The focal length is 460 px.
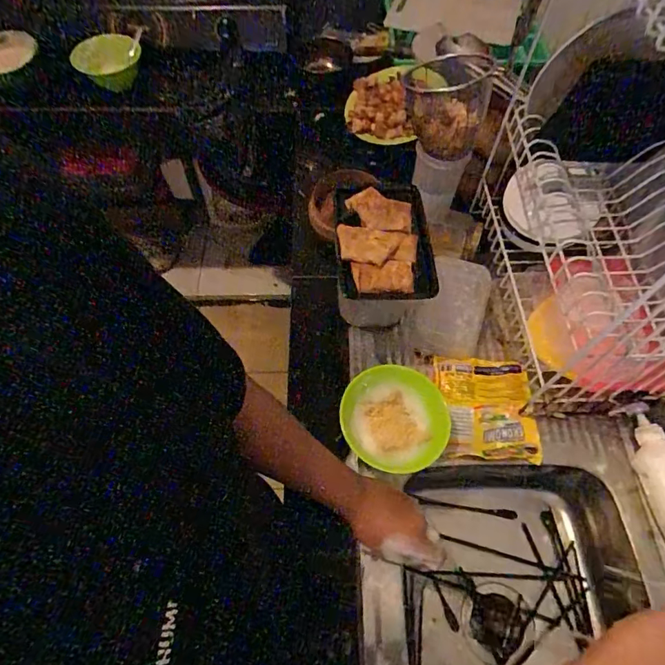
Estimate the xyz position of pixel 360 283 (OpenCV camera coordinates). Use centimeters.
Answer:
(3.8, -6.7, 63.0)

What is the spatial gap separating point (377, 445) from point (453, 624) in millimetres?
309

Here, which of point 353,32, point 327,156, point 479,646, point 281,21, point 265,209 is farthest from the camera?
point 353,32

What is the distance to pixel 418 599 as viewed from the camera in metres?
0.718

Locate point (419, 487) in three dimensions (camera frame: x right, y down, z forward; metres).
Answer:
(0.149, 0.265, 0.784)

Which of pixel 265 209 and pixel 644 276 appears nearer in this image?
pixel 644 276

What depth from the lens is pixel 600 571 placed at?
28.22 inches

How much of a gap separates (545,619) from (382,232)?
63.3 centimetres

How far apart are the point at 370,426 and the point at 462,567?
28.9cm

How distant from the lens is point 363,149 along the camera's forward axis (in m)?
1.015

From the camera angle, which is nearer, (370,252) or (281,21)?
(370,252)

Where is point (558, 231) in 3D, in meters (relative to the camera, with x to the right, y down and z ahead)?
(0.364, -0.163, 0.738)

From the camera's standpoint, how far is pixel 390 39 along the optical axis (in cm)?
122.0

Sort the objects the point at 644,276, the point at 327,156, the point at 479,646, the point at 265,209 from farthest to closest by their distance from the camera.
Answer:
the point at 327,156 > the point at 265,209 > the point at 479,646 > the point at 644,276

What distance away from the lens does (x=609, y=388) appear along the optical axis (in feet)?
2.128

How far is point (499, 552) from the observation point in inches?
29.26

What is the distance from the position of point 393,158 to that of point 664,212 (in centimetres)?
51.9

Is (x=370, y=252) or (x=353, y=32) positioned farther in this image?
(x=353, y=32)

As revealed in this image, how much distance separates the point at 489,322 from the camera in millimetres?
859

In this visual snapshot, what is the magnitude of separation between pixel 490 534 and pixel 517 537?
1.67 inches

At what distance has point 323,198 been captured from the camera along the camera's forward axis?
0.886 metres

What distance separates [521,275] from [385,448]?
404 mm

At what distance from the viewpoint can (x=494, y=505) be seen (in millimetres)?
776
